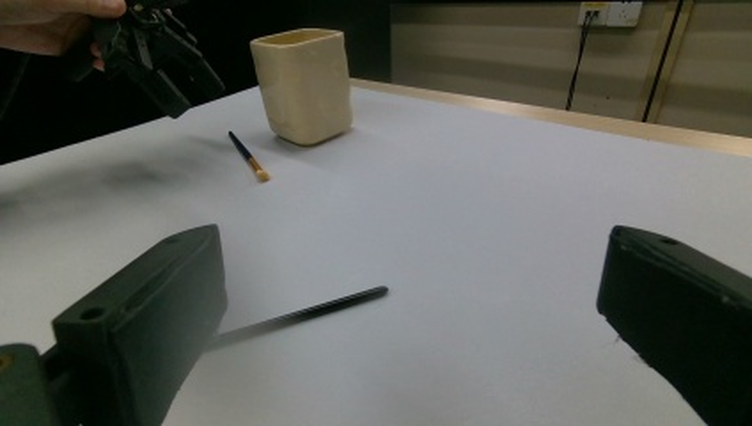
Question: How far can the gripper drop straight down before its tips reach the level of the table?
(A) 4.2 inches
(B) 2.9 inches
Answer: A

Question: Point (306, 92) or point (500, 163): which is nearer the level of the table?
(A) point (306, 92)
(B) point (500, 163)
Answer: B

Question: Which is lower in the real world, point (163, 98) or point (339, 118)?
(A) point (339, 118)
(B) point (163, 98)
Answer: A

